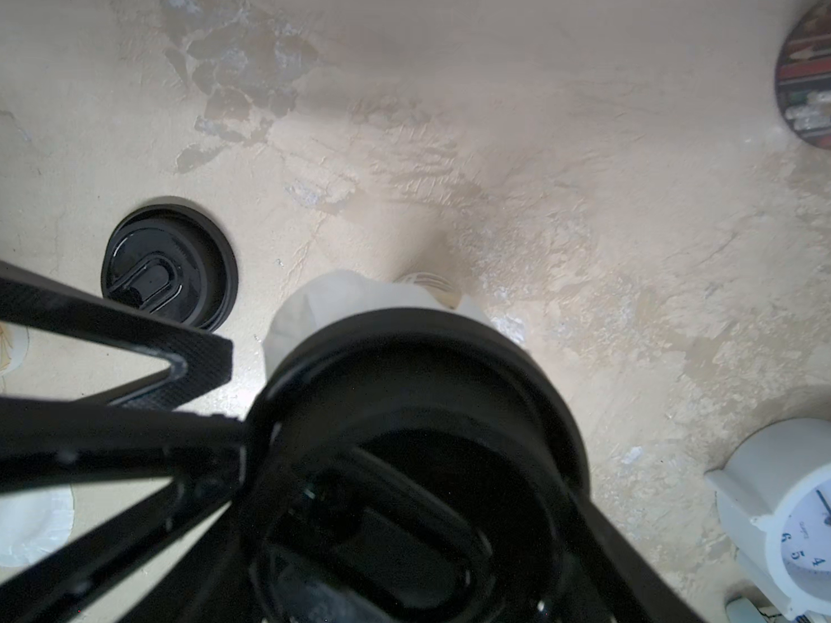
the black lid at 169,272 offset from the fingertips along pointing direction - 161 millimetres
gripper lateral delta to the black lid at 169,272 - 160 millimetres to the left
